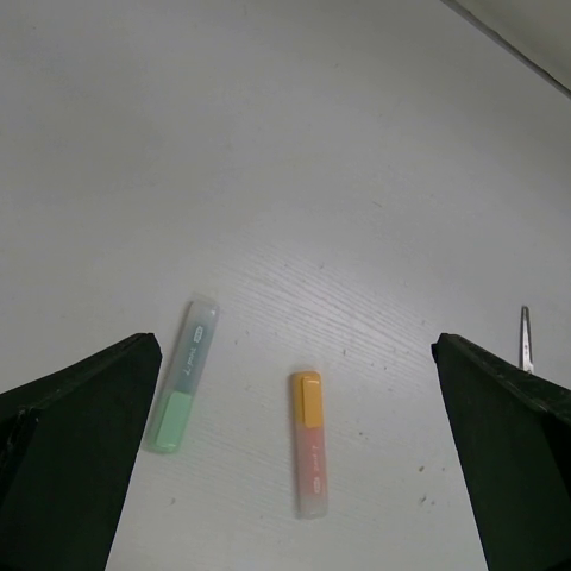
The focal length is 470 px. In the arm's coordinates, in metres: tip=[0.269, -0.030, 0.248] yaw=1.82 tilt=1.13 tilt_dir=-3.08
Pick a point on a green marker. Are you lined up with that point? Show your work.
Green marker: pixel (175, 401)
Spot straight below the gripper: (200, 371)
Gap right in the picture ≈ -0.018 m
Gap up in the picture ≈ -0.022 m
Picture right, in the arm's axes = (cos(yaw), sin(yaw)) = (cos(1.82), sin(1.82)) = (-0.247, 0.969)
Picture up, in the arm's axes = (-sin(yaw), cos(yaw)) = (-0.969, -0.247)
Move = gap right · picture right + gap up · picture up = -0.018 · (-0.247, 0.969) + (-0.022) · (-0.969, -0.247) = (0.026, -0.012) m
Target = tip + move = (0.269, -0.030) + (0.026, -0.012) = (0.295, -0.042) m
Distance to move = √(0.026² + (-0.012)²) = 0.029 m
Lined up (within 0.02 m)? 0.029 ≥ 0.02, so no
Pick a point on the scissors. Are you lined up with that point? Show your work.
Scissors: pixel (527, 357)
Spot straight below the gripper: (200, 371)
Gap right in the picture ≈ 0.340 m
Gap up in the picture ≈ 0.018 m
Picture right, in the arm's axes = (cos(yaw), sin(yaw)) = (cos(1.82), sin(1.82)) = (-0.247, 0.969)
Picture up, in the arm's axes = (-sin(yaw), cos(yaw)) = (-0.969, -0.247)
Move = gap right · picture right + gap up · picture up = 0.340 · (-0.247, 0.969) + 0.018 · (-0.969, -0.247) = (-0.101, 0.325) m
Target = tip + move = (0.269, -0.030) + (-0.101, 0.325) = (0.168, 0.295) m
Distance to move = √((-0.101)² + 0.325²) = 0.340 m
Lined up (within 0.02 m)? 0.340 ≥ 0.02, so no
